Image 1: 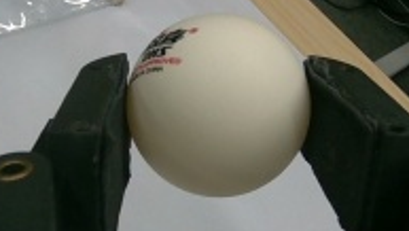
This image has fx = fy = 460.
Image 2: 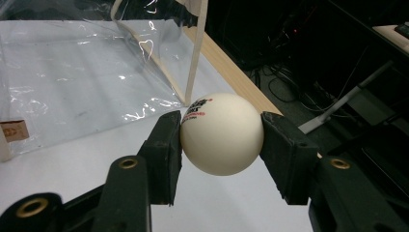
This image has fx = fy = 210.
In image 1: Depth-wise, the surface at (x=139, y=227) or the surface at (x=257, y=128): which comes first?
surface at (x=257, y=128)
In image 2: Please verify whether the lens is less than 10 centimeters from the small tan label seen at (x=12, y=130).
no
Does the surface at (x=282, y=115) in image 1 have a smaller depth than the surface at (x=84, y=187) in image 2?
yes
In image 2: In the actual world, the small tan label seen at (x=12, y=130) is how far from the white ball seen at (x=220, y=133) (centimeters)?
23.2
